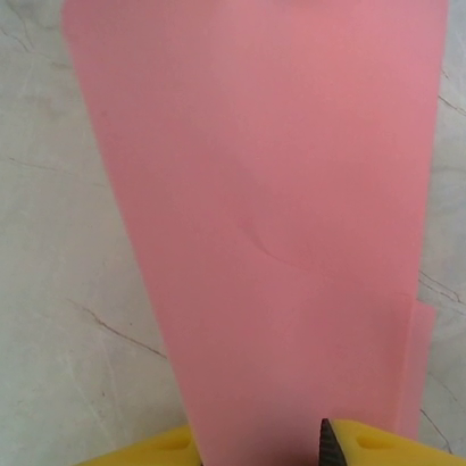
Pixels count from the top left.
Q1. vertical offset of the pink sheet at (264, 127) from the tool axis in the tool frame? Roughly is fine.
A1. up by 6 cm

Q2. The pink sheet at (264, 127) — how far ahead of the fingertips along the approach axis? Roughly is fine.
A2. about 5 cm

